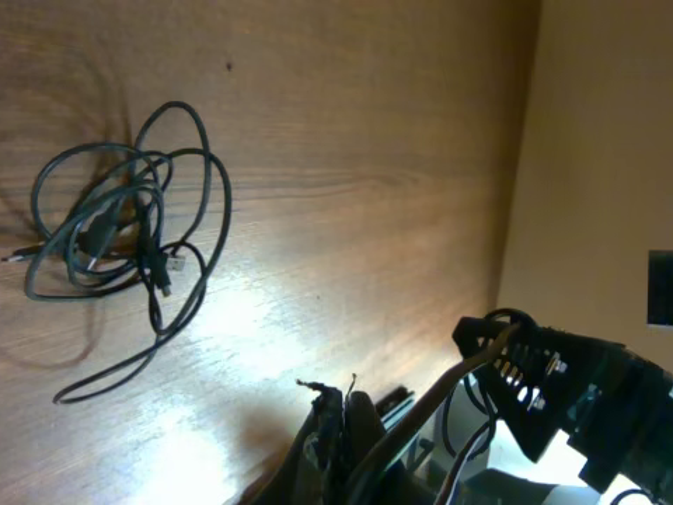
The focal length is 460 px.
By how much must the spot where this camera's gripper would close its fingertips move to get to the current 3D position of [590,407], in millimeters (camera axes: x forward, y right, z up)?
(123, 123, -43)

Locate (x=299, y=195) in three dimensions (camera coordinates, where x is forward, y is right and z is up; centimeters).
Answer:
(44.1, -3.5, 5.5)

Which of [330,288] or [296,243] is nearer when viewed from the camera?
[296,243]

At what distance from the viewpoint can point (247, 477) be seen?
18.71 inches

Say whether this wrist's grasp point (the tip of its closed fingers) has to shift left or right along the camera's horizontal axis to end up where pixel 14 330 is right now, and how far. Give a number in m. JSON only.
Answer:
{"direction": "left", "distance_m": 0.199}

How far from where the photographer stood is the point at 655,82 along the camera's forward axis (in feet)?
2.252

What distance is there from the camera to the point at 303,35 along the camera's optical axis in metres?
0.400

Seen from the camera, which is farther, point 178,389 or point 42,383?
point 178,389

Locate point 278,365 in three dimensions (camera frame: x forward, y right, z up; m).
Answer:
(0.473, -0.060, -0.117)

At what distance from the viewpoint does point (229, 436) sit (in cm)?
44.2

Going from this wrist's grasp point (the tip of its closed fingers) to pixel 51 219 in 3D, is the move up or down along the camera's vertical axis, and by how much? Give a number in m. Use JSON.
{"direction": "up", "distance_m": 0.054}

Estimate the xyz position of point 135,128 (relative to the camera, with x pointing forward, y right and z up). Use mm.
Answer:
(310, -135, 84)

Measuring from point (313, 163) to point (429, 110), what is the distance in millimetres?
221

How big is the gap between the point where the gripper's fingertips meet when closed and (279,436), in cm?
44.4

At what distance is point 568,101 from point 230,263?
26.95 inches

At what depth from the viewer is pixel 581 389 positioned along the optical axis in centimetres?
20.7

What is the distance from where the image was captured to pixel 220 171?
14.41 inches

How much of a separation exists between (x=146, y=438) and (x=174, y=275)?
13.7cm

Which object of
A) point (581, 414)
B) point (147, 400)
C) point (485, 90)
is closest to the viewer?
point (581, 414)

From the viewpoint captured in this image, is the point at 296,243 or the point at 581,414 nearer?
the point at 581,414

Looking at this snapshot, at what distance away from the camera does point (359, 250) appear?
1.759ft

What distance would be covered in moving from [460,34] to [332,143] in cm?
28.4

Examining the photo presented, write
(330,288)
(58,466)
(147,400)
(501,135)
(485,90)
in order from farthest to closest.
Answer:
(501,135) > (485,90) > (330,288) > (147,400) > (58,466)

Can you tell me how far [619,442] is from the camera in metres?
0.211

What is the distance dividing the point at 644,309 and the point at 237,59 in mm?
749

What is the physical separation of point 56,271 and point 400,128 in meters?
0.391

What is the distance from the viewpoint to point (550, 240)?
83.6 centimetres
